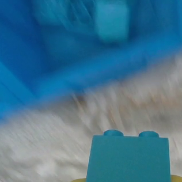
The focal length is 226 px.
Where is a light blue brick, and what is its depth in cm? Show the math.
Location: (128, 174)
Edge pixels: (88, 169), (170, 174)
Apparent size = √((170 - 88)² + (174 - 169)²) = 82 px
Physical size ≈ 3.1 cm
Distance = focal length × physical size / apparent size = 226 × 3.1 / 82 = 8.5 cm
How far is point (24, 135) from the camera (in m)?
0.249
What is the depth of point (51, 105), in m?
0.248
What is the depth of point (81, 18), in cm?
22.9
